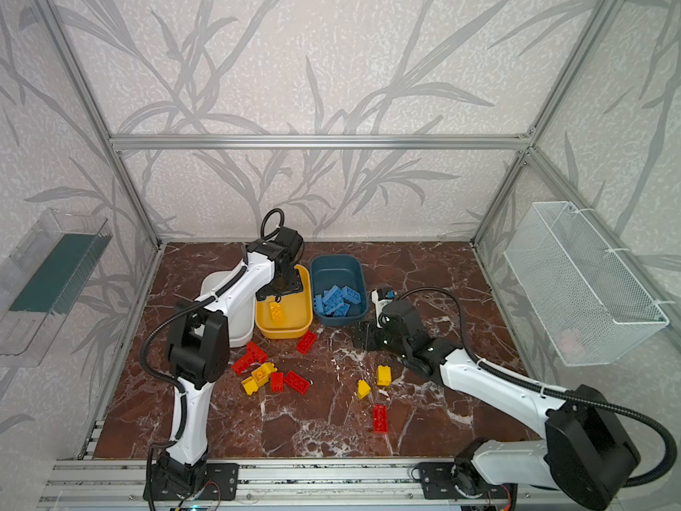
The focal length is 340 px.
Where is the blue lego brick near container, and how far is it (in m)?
(347, 292), 1.016 m
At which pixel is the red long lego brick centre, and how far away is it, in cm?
(292, 379), 88.9 cm
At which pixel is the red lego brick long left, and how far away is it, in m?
(241, 365), 0.903 m
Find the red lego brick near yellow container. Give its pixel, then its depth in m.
(309, 338), 0.961 m
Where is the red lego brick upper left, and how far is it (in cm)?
(254, 354), 91.9 cm
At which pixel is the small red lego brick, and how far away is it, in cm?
(277, 381), 87.6 cm
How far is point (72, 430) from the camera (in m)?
0.835
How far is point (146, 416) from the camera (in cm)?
84.7
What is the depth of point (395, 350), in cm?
70.9
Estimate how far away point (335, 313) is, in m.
1.009
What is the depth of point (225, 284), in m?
0.608
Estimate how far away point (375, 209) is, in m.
1.176
